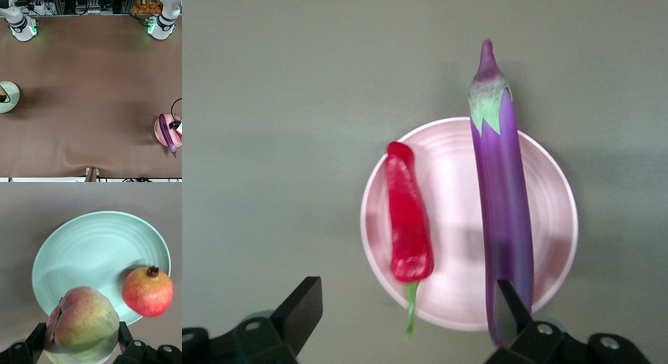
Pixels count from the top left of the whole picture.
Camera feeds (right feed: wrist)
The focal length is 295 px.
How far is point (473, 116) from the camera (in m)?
0.23
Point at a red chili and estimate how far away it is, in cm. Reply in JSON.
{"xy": [407, 220], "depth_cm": 27.2}
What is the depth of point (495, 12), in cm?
27.6
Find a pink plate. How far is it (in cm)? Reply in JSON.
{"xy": [447, 190], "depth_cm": 29.3}
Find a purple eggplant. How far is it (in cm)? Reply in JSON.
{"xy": [505, 197], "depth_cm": 23.0}
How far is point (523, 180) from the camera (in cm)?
23.3
